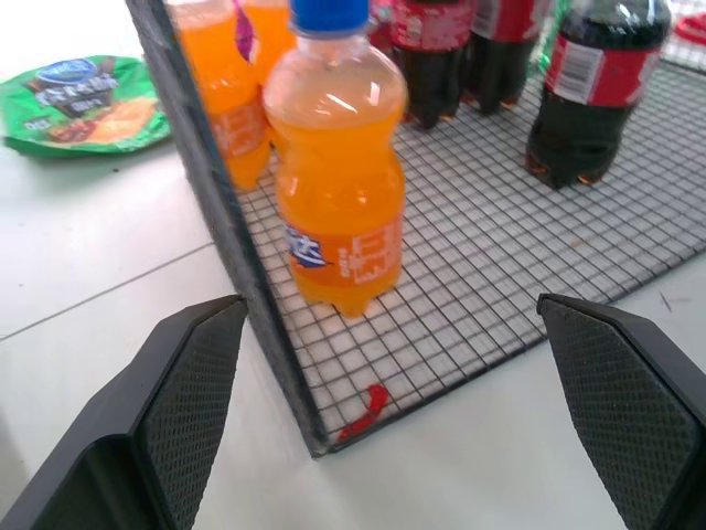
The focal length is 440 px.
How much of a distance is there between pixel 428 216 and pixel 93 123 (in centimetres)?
31.0

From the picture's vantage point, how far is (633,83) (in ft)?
0.830

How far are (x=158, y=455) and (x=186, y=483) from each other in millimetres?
11

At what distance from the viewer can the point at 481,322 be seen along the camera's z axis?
23.6cm

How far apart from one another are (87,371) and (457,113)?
0.347 meters

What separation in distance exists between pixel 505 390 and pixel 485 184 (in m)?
0.166

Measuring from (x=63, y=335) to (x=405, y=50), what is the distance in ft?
0.976

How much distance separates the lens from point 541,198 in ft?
1.008

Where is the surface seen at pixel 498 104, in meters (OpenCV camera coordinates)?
(0.129, -0.145, 0.384)

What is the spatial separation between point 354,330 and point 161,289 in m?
0.121

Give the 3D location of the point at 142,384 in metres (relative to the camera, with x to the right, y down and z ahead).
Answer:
(-0.032, 0.018, 0.066)

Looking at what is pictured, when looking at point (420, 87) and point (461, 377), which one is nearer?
point (461, 377)

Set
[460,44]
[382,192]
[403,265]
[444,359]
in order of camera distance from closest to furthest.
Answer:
[382,192], [444,359], [403,265], [460,44]

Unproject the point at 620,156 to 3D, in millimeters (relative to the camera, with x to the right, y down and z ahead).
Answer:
(211, -88, 339)

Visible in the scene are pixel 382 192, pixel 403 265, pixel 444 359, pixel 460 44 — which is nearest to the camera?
pixel 382 192

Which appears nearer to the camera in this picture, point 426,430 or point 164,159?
point 426,430

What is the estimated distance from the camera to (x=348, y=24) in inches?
5.79

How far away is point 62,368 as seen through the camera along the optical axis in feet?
0.758

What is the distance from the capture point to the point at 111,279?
10.68 inches

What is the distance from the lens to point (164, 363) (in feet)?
0.227

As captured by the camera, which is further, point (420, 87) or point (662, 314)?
point (420, 87)

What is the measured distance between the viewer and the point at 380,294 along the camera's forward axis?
0.836ft

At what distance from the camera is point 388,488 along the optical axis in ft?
0.593
